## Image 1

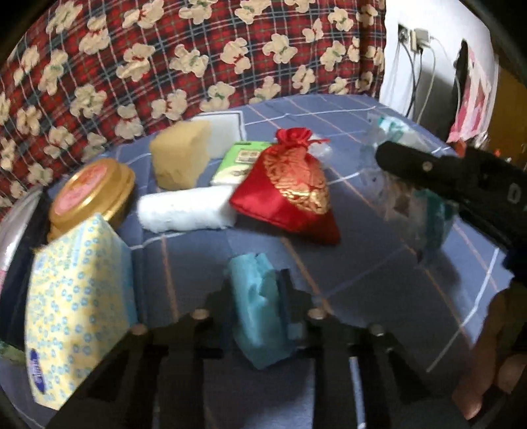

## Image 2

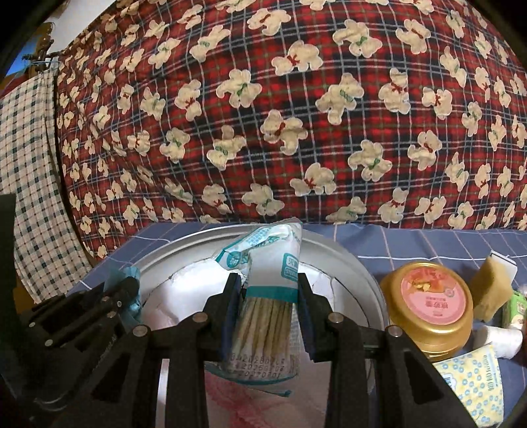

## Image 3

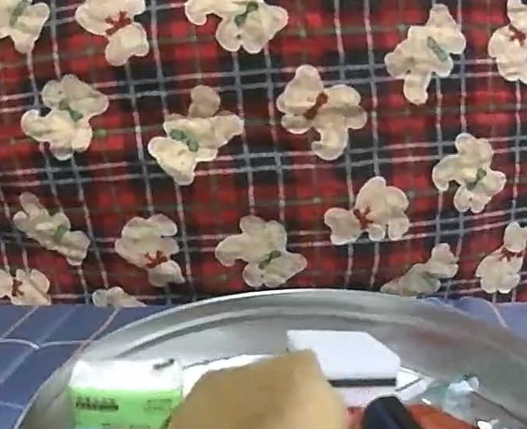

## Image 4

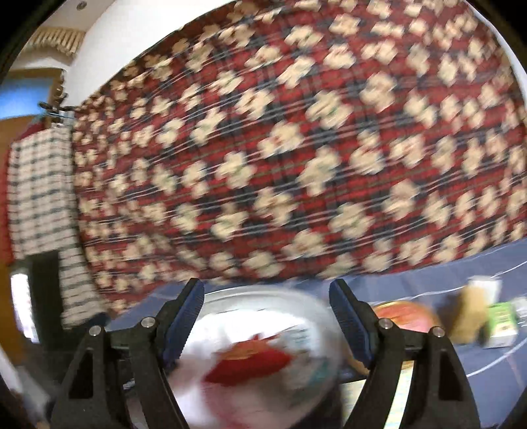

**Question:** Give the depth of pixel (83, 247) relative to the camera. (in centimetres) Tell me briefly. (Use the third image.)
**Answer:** The z-distance from the camera to pixel (83, 247) is 42.1 centimetres.

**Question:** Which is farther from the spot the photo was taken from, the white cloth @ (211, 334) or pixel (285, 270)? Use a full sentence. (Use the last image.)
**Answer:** Checking the white cloth @ (211, 334) against pixel (285, 270), the farther from the camera turns out to be pixel (285, 270).

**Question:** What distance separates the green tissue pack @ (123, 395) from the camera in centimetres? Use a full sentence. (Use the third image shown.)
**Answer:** The range from the camera to the green tissue pack @ (123, 395) is 18.5 centimetres.

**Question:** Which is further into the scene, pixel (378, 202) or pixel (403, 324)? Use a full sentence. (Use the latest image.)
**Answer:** Depth comparison of pixel (378, 202) and pixel (403, 324): the farther is pixel (378, 202).

